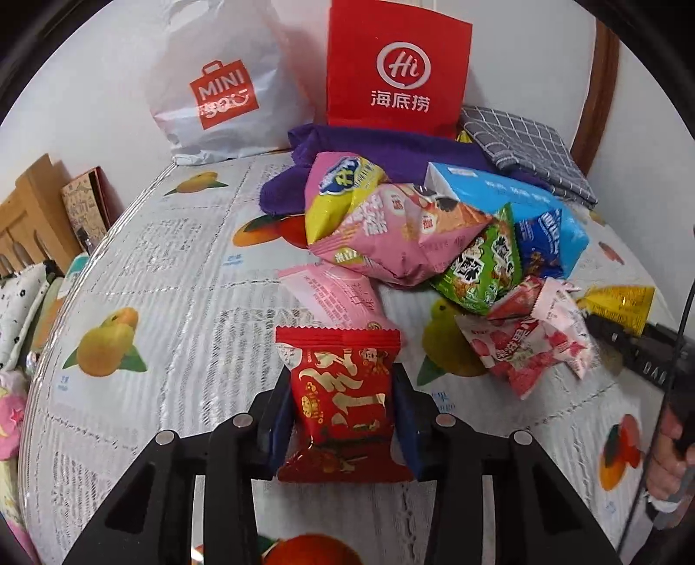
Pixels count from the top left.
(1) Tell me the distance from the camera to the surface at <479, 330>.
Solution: 143 mm
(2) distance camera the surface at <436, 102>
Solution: 324 mm
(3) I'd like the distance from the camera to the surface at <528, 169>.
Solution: 317 mm
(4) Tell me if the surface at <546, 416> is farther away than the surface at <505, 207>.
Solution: no
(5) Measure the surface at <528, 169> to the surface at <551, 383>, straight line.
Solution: 366 mm
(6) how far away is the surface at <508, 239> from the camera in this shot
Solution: 148 mm
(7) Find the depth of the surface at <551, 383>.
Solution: 130 mm
